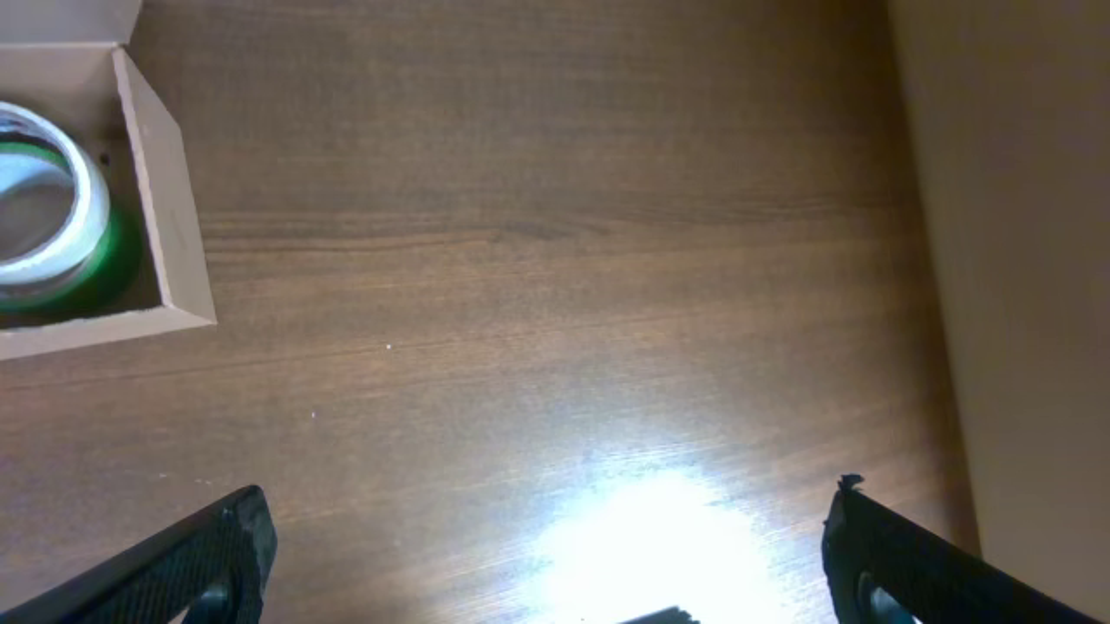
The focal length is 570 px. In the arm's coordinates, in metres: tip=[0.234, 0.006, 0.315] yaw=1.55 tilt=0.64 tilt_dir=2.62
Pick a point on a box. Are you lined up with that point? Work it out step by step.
Box: at (71, 77)
Where the gripper would land, going straight down: (398, 411)
Error right in the image ≈ -0.182 m
Error up in the image ≈ 0.180 m
Image right, in the arm's axes = (cos(yaw), sin(yaw)) = (cos(1.55), sin(1.55)) = (0.021, 1.000)
Image up, in the arm's axes = (-sin(yaw), cos(yaw)) = (-1.000, 0.021)
Move = error right × image right + error up × image up = -0.182 × (0.021, 1.000) + 0.180 × (-1.000, 0.021) = (-0.184, -0.178) m
Target = tip + move = (0.234, 0.006) + (-0.184, -0.178) = (0.050, -0.172) m
Distance to move = √((-0.184)² + (-0.178)²) = 0.256 m
Lined up (within 0.02 m)? 0.256 ≥ 0.02, so no
